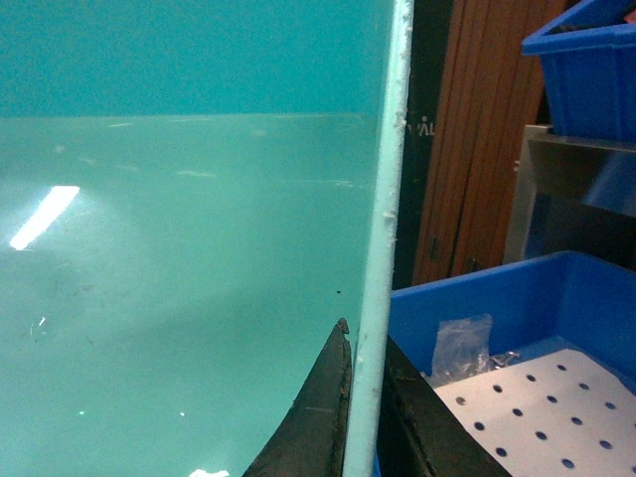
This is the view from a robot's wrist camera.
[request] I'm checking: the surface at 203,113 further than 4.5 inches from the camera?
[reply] Yes.
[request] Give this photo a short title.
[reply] Pale green surface beside blue bins
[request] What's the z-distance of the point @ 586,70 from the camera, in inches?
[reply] Around 20.2 inches.
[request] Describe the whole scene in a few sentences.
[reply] A large, shiny pale green surface with a rounded edge fills the left side of the view. To the right are blue bin-like objects, a white surface dotted with holes, and a small piece of clear plastic. Brown wood stands in the background, and a dark pointed shape pokes in from the bottom.
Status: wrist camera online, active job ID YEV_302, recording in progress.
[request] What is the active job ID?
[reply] YEV_302
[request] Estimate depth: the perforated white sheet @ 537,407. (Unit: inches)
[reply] Around 20.0 inches.
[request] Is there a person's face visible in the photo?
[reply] No, there is no face in view.
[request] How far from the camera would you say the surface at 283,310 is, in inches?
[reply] Around 6.4 inches.
